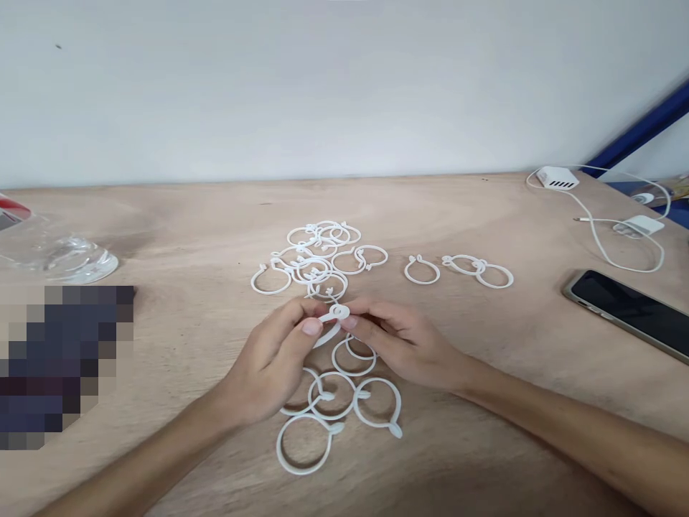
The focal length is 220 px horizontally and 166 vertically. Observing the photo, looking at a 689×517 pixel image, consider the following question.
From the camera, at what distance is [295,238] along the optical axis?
13.02 inches

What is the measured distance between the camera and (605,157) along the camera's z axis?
485mm

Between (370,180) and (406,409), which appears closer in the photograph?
(406,409)

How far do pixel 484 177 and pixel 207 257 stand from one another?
575mm

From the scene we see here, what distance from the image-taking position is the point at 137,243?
12.84 inches

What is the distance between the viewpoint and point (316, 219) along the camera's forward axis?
1.200 ft

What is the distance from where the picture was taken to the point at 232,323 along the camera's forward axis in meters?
0.245

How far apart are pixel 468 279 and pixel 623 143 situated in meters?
0.587

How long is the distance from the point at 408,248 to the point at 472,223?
14.7cm

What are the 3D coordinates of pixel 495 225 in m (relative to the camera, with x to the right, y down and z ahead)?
(0.257, -0.075, 0.371)

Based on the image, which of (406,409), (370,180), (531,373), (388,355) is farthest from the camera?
(370,180)

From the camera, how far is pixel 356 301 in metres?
0.186

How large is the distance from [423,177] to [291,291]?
1.374ft

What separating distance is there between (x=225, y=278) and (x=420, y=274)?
0.253 metres

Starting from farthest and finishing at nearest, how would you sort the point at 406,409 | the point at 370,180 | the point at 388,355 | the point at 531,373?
the point at 370,180 → the point at 531,373 → the point at 406,409 → the point at 388,355

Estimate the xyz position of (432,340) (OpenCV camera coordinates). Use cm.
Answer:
(6.9, 8.4, 17.4)

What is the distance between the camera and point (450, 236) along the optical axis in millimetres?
348

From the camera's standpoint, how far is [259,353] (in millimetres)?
167

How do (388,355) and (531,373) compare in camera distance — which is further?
(531,373)

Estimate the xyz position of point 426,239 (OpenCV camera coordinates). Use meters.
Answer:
(0.128, -0.039, 0.341)

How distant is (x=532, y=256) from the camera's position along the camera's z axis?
32.7cm

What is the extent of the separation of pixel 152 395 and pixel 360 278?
24.5 cm
